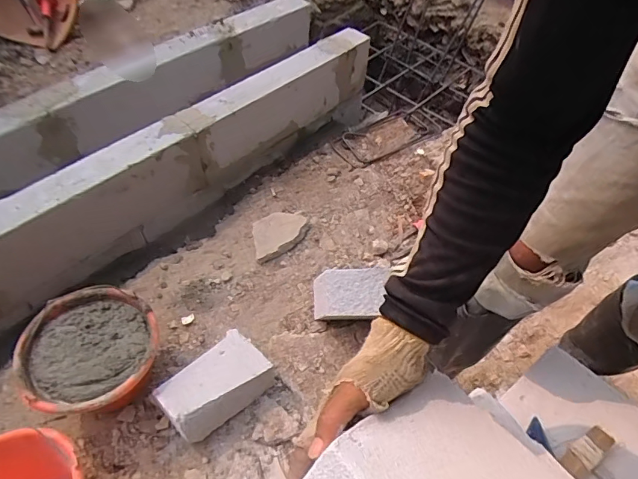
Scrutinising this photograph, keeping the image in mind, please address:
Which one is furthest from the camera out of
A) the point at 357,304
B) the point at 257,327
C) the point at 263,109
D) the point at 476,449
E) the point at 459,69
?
the point at 459,69

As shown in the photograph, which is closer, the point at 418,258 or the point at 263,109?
the point at 418,258

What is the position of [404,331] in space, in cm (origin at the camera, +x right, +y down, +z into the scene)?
(7.7, 8.4, 39.3)

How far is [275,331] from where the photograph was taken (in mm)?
1011

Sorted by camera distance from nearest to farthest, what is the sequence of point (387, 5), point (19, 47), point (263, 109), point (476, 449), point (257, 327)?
point (476, 449), point (257, 327), point (263, 109), point (19, 47), point (387, 5)

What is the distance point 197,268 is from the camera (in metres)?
1.102

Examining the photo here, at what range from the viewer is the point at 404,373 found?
380 mm

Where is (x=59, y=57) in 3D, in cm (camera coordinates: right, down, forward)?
(-97.8, -68.7, 163.9)

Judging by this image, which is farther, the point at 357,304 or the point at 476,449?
the point at 357,304

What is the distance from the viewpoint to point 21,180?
1166 mm

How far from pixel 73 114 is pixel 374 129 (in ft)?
3.037

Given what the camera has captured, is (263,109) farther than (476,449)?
Yes

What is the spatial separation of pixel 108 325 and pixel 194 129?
0.549 metres

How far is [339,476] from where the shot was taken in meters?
0.313

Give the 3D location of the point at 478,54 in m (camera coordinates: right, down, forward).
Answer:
(0.863, -1.003, 2.353)

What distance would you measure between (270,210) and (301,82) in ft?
1.419

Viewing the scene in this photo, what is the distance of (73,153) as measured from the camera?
1228mm

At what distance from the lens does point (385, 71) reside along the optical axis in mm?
2421

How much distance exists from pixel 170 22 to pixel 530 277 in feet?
6.039

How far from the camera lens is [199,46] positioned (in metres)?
1.389

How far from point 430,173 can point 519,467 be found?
1.083 m

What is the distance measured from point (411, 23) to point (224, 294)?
6.925 ft

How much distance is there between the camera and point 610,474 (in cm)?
58.3
